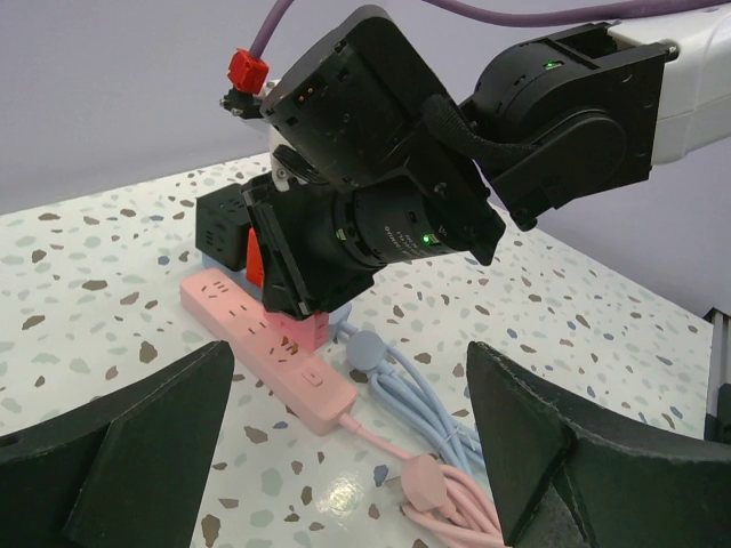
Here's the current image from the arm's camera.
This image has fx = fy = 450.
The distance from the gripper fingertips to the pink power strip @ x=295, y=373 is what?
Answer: 0.237 metres
